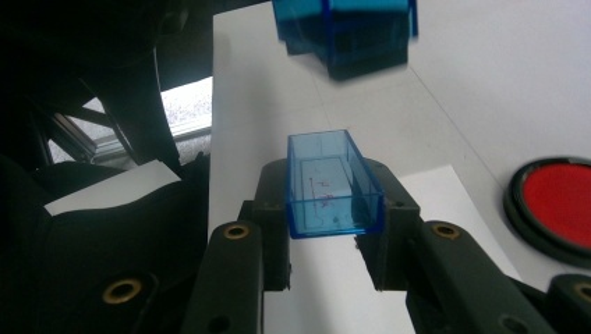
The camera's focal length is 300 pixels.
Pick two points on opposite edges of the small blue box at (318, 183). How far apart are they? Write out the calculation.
True size ~ 2.6 cm
Edge pixels: (286, 186), (377, 179)
Size in the image = sqrt((377 - 286)**2 + (186 - 179)**2) = 91 px
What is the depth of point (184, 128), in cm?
127.2
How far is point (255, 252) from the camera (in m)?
0.064
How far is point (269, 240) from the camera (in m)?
0.078
